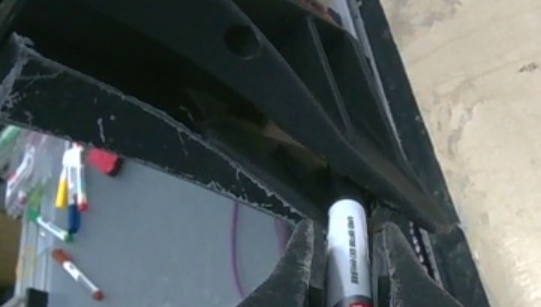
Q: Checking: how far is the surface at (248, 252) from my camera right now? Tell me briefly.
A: I'd say 58.9 cm.
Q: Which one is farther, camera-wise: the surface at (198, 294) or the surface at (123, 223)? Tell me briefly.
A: The surface at (123, 223) sits farther back.
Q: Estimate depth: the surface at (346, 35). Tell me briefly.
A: 21.1 cm or so.
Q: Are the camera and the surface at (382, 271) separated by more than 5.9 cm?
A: Yes.
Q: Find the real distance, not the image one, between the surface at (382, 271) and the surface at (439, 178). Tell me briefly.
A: approx 37.4 cm
